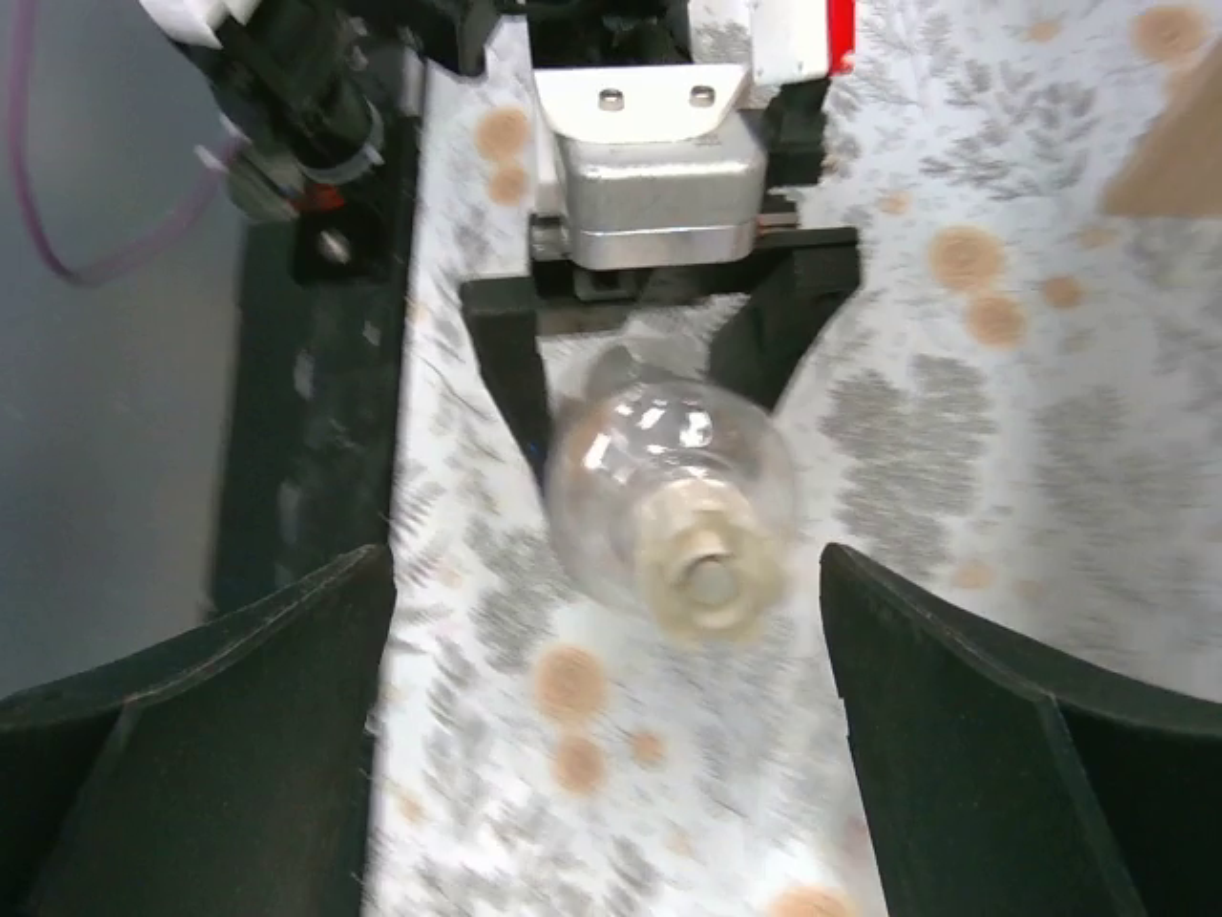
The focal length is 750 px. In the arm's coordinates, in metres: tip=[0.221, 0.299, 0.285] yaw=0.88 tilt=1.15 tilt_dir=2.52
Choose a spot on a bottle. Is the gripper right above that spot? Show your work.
Bottle: pixel (673, 482)
Spot straight below the gripper: (697, 633)
Gap right in the picture ≈ 0.013 m, ignoring height (the point only appears left of the landing spot because of the viewpoint)
Gap up in the picture ≈ 0.019 m
Picture right, in the arm's axes = (cos(yaw), sin(yaw)) = (cos(0.88), sin(0.88)) = (0.637, 0.771)
Picture up, in the arm's axes = (-sin(yaw), cos(yaw)) = (-0.771, 0.637)
Move = gap right × picture right + gap up × picture up = 0.013 × (0.637, 0.771) + 0.019 × (-0.771, 0.637) = (-0.006, 0.022) m
New position = tip + move = (0.221, 0.299) + (-0.006, 0.022) = (0.215, 0.321) m
Length of the move = √((-0.006)² + 0.022²) = 0.023 m
Lined up (within 0.02 m)? 0.023 ≥ 0.02, so no
